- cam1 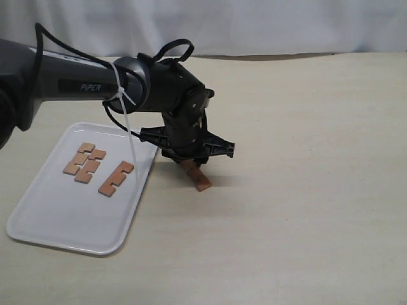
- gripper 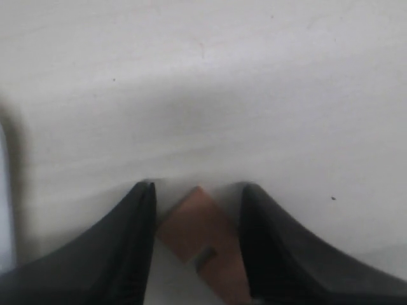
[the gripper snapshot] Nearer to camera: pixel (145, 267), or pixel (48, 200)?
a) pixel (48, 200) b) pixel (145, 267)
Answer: b
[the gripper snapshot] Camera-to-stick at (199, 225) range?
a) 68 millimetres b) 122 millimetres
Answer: b
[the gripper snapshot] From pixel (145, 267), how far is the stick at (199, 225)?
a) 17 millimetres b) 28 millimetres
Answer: b
